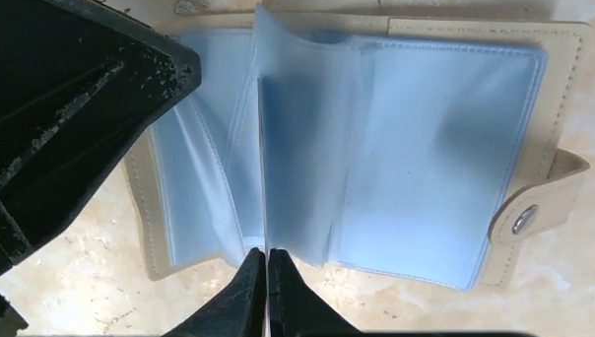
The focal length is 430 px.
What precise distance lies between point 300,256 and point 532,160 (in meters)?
0.09

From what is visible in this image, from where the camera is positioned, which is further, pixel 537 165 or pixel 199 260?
pixel 199 260

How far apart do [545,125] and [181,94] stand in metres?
0.11

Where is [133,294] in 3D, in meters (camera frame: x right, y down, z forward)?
(-0.086, 0.066, 0.217)

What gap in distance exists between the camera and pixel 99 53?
0.335ft

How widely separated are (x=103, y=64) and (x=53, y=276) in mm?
158

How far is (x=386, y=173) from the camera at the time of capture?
15.6 cm

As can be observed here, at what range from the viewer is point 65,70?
0.10 meters

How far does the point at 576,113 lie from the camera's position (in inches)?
6.31

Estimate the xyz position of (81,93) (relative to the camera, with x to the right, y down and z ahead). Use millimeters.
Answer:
(-52, -18, 101)

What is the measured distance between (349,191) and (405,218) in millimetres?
23

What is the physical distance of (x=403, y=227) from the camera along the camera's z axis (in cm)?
16.2

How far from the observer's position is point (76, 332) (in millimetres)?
234

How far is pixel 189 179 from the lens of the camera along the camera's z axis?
16.8cm

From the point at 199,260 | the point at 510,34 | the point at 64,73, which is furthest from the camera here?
the point at 199,260

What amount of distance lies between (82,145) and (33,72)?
0.02 m

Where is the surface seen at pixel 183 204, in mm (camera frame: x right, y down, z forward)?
(-46, 15, 172)

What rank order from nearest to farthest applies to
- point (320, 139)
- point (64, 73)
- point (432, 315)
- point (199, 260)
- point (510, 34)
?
point (64, 73) → point (510, 34) → point (320, 139) → point (199, 260) → point (432, 315)

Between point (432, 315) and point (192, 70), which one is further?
point (432, 315)

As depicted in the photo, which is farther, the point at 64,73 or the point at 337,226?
the point at 337,226

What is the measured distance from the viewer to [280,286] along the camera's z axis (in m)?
0.10

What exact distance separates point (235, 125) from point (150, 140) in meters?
0.03

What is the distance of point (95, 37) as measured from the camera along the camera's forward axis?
99mm
